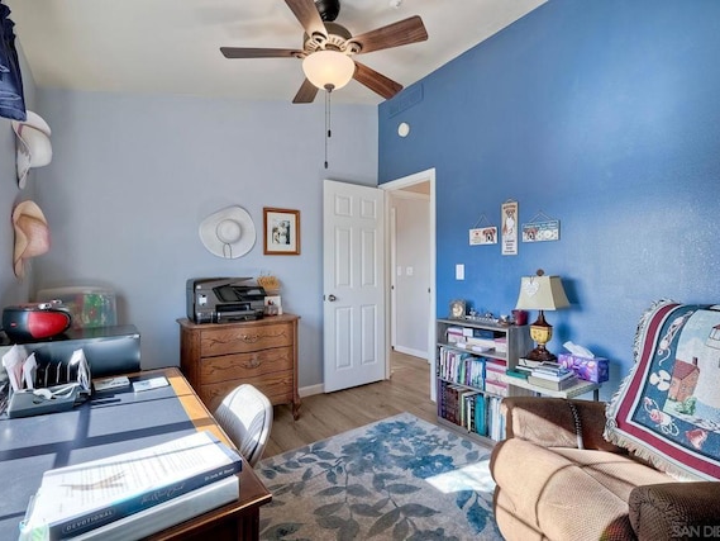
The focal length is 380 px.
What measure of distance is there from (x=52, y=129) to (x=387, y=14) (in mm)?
2350

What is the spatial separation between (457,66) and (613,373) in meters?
2.53

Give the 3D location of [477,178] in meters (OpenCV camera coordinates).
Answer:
(0.92, -0.72, 2.96)

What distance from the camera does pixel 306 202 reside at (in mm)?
3628

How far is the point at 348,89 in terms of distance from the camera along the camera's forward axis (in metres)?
3.38

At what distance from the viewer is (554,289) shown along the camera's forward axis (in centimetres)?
224

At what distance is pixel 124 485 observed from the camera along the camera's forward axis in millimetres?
788

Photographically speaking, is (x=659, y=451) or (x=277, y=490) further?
(x=277, y=490)

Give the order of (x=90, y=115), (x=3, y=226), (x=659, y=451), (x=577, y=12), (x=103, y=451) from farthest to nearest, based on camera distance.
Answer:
(x=90, y=115) > (x=577, y=12) > (x=3, y=226) > (x=659, y=451) > (x=103, y=451)

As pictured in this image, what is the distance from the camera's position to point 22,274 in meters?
2.20

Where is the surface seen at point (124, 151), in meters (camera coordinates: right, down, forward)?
(-1.72, -0.87, 2.90)

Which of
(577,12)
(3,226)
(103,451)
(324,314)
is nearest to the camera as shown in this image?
(103,451)

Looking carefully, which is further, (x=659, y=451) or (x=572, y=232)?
(x=572, y=232)

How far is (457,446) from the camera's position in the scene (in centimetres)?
252

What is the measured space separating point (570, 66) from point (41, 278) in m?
3.71

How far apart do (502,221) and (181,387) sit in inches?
89.5

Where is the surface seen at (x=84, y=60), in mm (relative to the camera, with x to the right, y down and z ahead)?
(-1661, -1269, 2397)

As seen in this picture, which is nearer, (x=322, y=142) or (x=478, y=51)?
(x=478, y=51)

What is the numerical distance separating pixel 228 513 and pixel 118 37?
254cm

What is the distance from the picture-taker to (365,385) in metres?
3.85

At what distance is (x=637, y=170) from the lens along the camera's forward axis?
6.68 ft

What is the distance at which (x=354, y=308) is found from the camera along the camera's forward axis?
12.3ft

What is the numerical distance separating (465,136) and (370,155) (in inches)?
46.8
